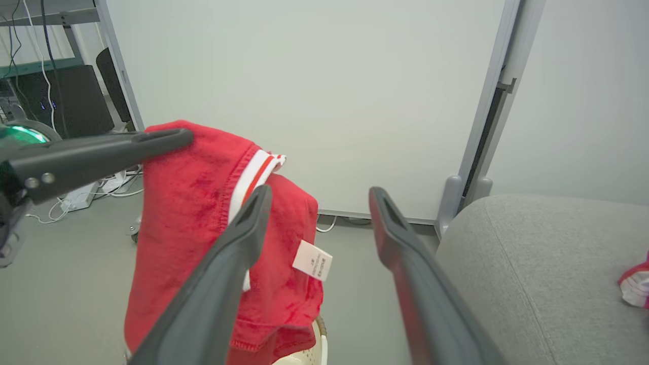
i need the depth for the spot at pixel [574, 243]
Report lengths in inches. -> about 11.4 in
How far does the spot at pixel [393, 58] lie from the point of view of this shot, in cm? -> about 56.3 cm
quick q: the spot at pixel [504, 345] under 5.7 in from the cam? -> no
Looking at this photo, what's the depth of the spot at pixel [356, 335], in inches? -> about 21.4 in
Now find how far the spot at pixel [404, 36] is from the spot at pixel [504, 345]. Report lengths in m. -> about 0.571 m
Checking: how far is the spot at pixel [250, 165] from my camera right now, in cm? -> about 14.4 cm
